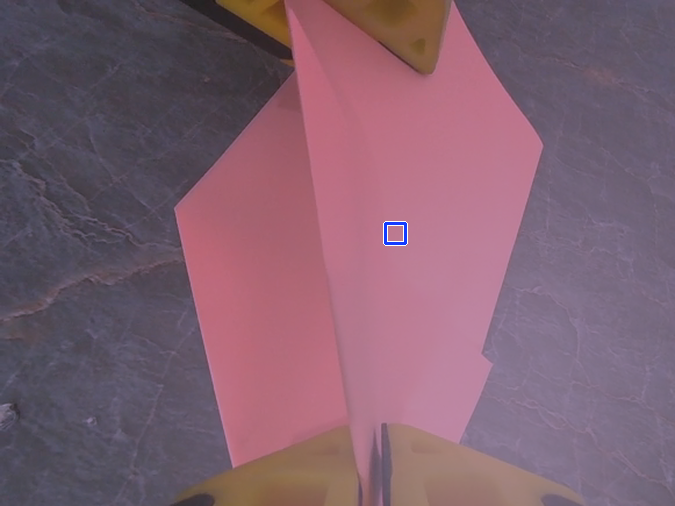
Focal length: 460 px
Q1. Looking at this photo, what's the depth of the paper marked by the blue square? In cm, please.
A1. About 13.9 cm

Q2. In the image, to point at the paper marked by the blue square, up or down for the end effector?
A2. Up

